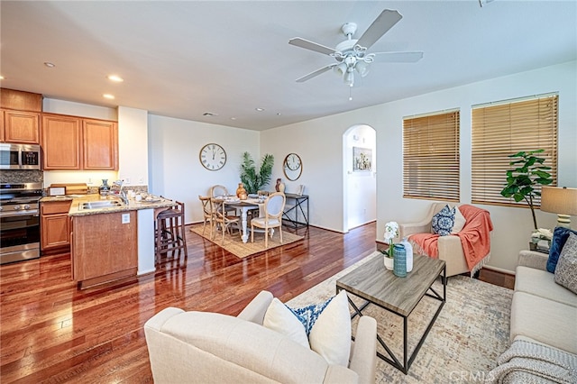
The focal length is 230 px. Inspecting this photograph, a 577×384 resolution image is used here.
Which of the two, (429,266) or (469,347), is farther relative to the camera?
(429,266)

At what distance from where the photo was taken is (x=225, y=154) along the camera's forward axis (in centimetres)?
650

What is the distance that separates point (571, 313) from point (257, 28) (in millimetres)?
3097

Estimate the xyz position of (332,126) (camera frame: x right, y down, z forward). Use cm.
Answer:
(98, -147, 525)

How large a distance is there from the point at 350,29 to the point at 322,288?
2.64 meters

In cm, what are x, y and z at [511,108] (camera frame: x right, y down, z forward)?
(295, -110, 309)

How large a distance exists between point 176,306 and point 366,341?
2059 mm

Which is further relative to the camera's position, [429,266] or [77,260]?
[77,260]

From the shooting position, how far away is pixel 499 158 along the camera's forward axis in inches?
126

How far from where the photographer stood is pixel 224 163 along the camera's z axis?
646 centimetres

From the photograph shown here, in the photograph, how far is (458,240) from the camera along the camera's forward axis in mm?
2816

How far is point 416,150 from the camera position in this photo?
3.98 metres

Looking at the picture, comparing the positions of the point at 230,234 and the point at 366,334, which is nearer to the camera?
the point at 366,334

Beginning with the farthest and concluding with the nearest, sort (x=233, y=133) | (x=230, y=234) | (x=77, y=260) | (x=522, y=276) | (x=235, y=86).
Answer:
(x=233, y=133) > (x=230, y=234) > (x=235, y=86) > (x=77, y=260) > (x=522, y=276)

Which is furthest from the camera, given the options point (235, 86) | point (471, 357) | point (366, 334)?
point (235, 86)

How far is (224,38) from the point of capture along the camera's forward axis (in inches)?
86.7

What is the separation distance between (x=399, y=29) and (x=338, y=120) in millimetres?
3048

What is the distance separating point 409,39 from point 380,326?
2.67 m

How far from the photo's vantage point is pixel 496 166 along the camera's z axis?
324cm

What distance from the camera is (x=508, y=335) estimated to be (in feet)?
6.29

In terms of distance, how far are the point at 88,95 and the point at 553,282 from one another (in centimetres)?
616

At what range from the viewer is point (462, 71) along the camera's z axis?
9.61 feet

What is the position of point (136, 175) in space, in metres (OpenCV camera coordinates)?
(-3.02, -0.33, 4.64)
